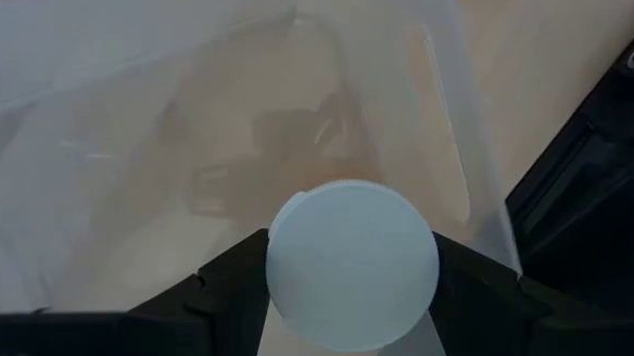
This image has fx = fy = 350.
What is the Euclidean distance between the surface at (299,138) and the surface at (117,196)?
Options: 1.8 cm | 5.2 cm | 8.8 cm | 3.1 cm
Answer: 8.8 cm
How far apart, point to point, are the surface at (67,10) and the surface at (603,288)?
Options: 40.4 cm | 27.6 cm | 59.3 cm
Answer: 27.6 cm
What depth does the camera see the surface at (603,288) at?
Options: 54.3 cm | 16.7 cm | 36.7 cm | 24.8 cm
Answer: 16.7 cm
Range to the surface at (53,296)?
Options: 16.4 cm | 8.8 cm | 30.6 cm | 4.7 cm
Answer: 16.4 cm
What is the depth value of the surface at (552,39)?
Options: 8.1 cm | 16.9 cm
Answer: 16.9 cm
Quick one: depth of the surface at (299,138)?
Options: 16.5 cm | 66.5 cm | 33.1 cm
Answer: 16.5 cm
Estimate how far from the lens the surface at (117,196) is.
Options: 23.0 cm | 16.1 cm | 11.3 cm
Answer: 16.1 cm
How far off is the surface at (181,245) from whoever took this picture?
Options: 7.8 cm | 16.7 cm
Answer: 16.7 cm
